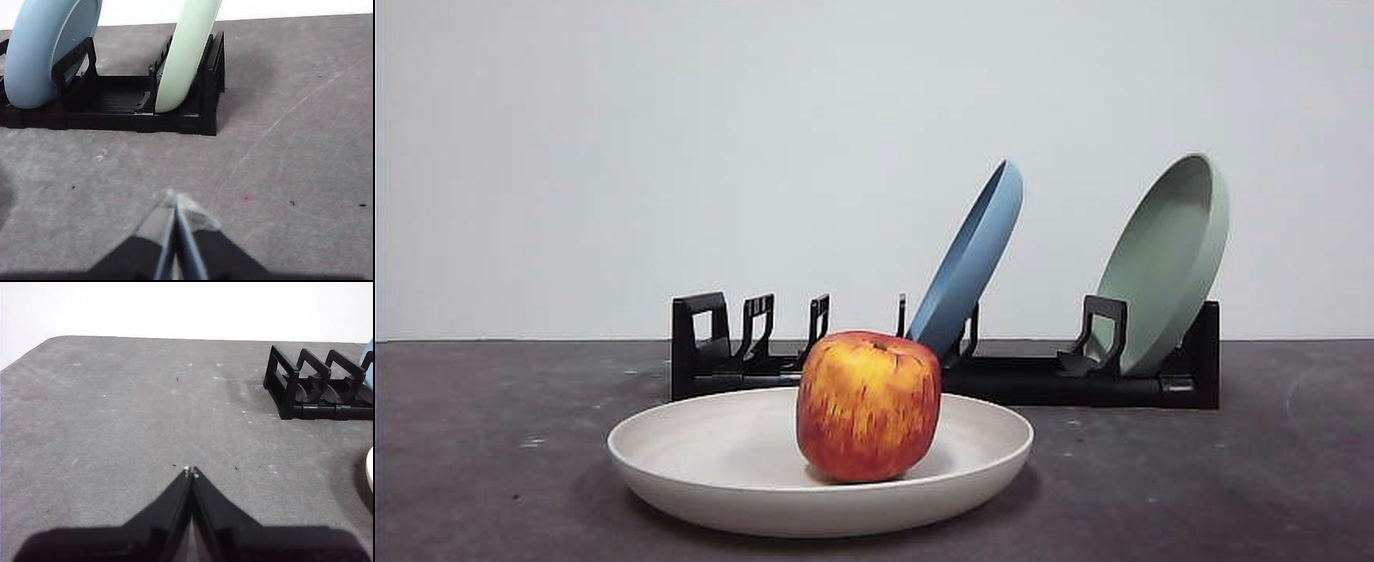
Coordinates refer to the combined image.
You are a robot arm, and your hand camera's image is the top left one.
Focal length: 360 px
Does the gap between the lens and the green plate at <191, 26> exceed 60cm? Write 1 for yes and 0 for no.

0

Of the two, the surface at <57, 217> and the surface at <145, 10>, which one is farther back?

The surface at <145, 10> lies farther out.

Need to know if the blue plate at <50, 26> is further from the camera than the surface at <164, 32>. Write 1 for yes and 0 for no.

0

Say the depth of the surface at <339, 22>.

About 67.5cm from the camera.

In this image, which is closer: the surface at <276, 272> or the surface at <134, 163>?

The surface at <276, 272>.

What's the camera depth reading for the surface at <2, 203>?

That's 32.7cm.

